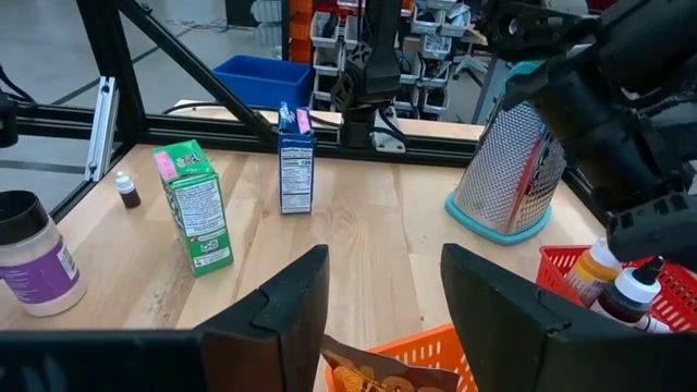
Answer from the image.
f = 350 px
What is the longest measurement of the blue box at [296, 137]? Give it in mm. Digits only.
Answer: 130
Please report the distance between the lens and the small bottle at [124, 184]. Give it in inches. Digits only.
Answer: 16.9
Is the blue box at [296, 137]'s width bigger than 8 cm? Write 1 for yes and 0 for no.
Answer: 0
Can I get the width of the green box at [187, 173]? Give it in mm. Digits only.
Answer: 47
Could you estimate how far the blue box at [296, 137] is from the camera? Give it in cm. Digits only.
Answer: 40.0
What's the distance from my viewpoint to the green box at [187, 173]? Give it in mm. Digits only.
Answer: 315
